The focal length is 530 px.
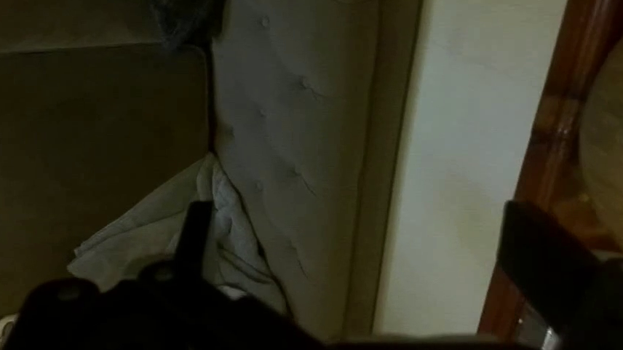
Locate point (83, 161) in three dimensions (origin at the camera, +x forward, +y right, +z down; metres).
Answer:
(0.957, -0.424, -0.025)

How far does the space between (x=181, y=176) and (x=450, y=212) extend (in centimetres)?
52.2

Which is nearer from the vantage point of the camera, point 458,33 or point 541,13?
point 541,13

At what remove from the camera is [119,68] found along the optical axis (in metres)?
0.919

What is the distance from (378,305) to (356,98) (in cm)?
45.1

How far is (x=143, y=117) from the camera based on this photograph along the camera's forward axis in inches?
38.28

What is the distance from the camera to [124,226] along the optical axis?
1030mm

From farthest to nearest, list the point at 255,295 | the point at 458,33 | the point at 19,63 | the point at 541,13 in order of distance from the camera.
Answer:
the point at 255,295 > the point at 19,63 > the point at 458,33 > the point at 541,13

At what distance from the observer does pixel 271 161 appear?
0.971 metres

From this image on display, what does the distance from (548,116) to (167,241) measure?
76.7 cm

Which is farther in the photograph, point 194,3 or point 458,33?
point 194,3

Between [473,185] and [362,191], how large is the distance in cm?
19.9

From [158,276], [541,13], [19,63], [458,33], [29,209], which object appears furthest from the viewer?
[29,209]

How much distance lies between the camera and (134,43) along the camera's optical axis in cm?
91.8

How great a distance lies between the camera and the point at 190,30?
0.910 m

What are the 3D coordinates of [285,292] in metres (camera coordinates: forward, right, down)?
(1.050, -0.052, 0.228)

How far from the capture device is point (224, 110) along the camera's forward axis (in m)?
1.036

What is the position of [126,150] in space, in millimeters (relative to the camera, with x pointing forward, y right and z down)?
(984, -351, -45)

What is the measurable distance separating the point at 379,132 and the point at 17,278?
2.467 ft

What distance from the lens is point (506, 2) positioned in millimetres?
672

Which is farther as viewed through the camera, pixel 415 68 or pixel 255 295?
pixel 255 295

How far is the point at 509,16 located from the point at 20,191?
2.783 ft

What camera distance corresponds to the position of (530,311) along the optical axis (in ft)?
1.987
